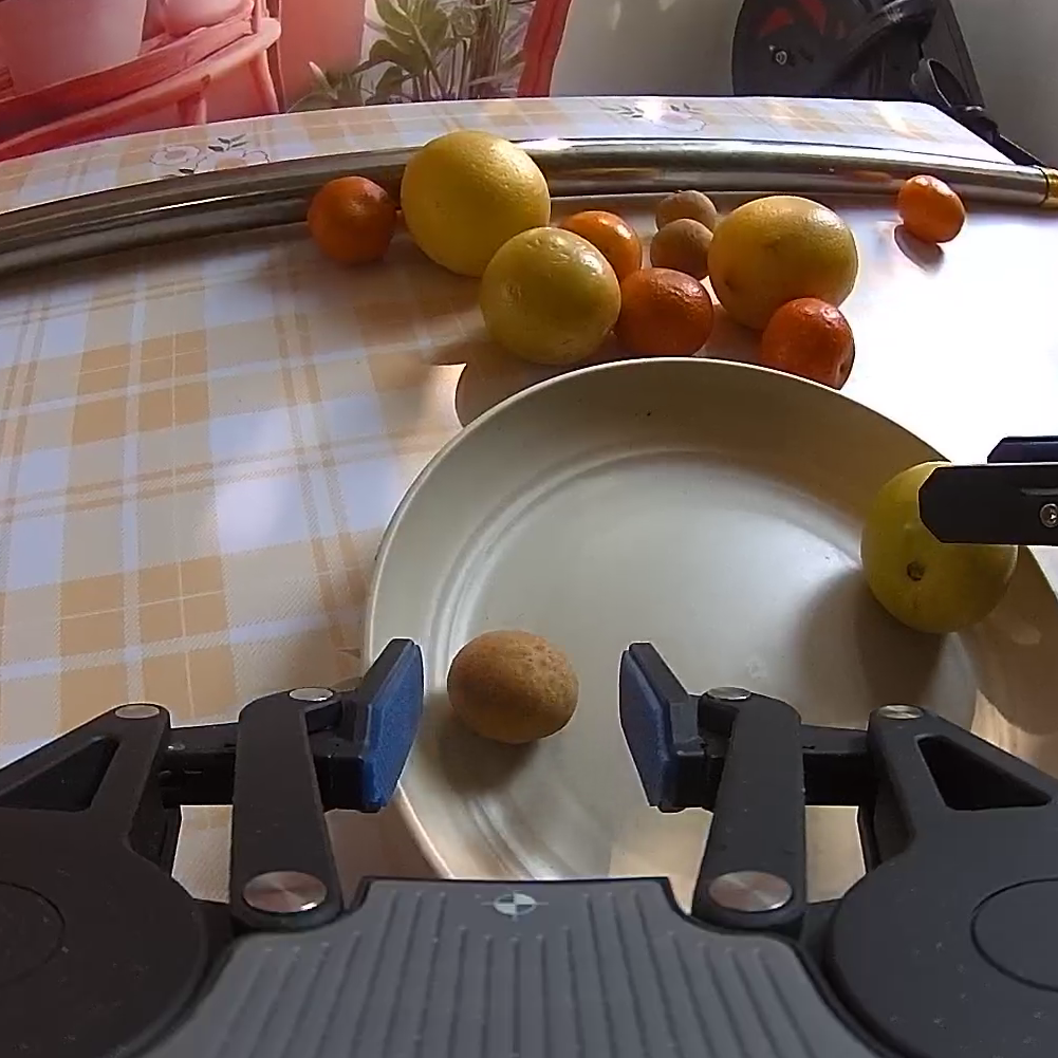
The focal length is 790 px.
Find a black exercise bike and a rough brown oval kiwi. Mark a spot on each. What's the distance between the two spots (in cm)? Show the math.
Black exercise bike: at (882, 22), depth ≈ 97.0 cm
Rough brown oval kiwi: at (512, 685), depth ≈ 15.6 cm
Offset in the image plane ≈ 91.8 cm
Depth offset = 97.0 - 15.6 = 81.4 cm
Straight-line distance = √(offset in the image plane² + depth offset²) = √(91.8² + 81.4²) = 122.7 cm
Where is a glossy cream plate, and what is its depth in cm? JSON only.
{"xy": [638, 434], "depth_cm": 24.3}
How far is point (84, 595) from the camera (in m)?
0.197
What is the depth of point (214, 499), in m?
0.224
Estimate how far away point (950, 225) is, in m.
0.372
